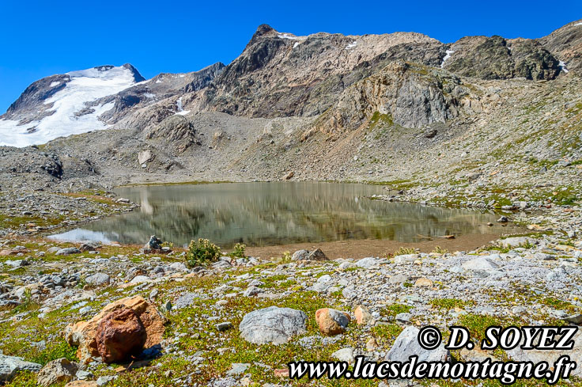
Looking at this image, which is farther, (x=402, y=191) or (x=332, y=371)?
(x=402, y=191)

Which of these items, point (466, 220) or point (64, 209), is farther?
point (64, 209)

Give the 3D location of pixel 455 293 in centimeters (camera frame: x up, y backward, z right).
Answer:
(-341, -1003, 564)

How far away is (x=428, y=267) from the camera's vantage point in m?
13.5

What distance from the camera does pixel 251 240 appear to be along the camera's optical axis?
107 ft

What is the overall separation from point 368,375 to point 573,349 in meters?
4.35

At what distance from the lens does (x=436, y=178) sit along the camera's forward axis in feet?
210

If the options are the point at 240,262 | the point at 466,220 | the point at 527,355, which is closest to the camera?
the point at 527,355

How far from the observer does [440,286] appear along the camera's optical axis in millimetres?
10750

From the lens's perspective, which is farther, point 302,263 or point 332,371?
point 302,263

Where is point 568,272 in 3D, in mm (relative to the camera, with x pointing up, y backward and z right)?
(-2965, -11000, 10423)

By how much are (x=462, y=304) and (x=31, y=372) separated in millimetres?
11785

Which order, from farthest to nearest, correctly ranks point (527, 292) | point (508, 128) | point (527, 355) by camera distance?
1. point (508, 128)
2. point (527, 292)
3. point (527, 355)

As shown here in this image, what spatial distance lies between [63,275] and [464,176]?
61.0 meters

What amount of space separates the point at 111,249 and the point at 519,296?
94.5 feet

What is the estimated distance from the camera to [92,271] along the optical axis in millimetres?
18719

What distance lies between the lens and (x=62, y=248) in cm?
2478

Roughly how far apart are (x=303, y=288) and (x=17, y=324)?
1052 cm

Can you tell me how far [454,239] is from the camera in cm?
2781

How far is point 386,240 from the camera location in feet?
97.3

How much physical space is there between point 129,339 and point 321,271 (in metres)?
9.49

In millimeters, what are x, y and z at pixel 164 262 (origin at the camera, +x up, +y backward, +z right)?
(-5321, -22688, -9755)

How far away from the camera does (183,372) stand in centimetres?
686
